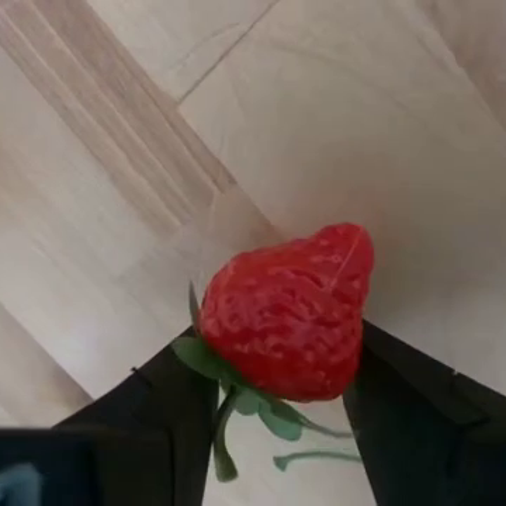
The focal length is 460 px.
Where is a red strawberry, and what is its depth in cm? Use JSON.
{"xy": [288, 290], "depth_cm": 8.0}
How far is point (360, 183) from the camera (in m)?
0.100
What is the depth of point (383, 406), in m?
0.080
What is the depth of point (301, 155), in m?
0.101
